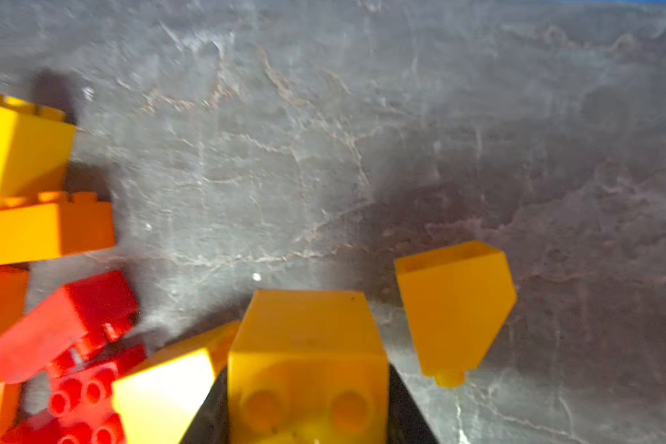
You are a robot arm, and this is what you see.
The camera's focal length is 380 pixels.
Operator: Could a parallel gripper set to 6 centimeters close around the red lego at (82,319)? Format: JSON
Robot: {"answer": true}
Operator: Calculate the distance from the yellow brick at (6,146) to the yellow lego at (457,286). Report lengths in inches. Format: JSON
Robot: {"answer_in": 6.8}
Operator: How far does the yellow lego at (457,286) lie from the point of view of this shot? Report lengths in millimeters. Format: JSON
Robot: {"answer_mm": 114}
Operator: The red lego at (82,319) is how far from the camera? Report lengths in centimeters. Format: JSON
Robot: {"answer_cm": 13.9}
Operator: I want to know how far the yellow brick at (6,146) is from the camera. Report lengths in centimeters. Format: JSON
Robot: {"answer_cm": 15.1}
